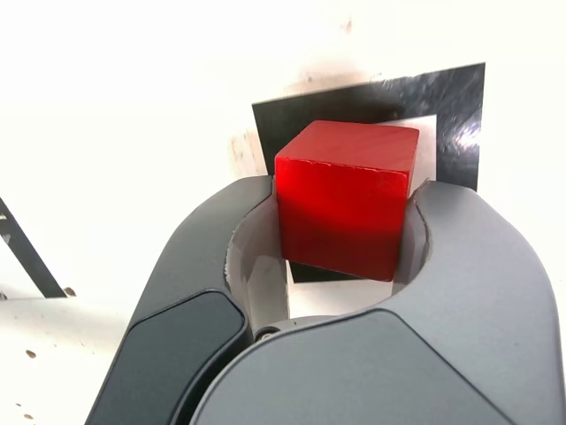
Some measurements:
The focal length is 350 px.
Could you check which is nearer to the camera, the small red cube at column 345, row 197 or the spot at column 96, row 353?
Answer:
the small red cube at column 345, row 197
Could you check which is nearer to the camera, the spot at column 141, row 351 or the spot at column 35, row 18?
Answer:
the spot at column 141, row 351
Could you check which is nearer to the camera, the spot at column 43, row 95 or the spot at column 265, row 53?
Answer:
the spot at column 265, row 53
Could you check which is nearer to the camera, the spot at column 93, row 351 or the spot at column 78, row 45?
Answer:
the spot at column 78, row 45
